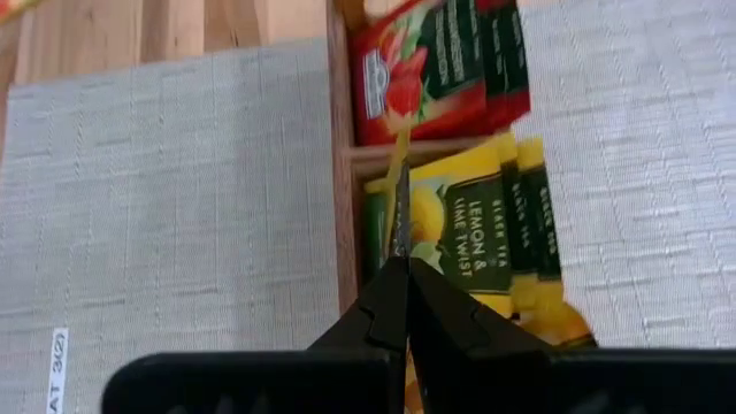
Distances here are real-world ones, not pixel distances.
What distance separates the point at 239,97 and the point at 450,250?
16.7 cm

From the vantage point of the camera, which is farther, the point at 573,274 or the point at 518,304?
the point at 573,274

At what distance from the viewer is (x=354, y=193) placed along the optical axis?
0.545 feet

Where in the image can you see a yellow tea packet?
(400, 183)

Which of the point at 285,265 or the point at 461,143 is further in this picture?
the point at 285,265

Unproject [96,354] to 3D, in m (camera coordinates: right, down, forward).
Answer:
(-0.155, 0.081, 0.205)

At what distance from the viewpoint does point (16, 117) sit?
243 millimetres

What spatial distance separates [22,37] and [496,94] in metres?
0.321

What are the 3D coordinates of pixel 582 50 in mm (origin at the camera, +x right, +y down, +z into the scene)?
(122, -93, 218)

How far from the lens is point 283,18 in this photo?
24.2 centimetres

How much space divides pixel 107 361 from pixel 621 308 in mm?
274

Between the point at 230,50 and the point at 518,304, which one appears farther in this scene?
the point at 230,50

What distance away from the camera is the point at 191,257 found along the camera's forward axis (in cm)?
21.2

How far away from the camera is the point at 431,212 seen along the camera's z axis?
15.1 centimetres

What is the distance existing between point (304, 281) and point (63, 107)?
20.0cm

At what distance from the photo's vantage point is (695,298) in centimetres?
18.5

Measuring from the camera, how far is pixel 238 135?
22.6cm

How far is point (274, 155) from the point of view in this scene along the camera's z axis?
22.1cm
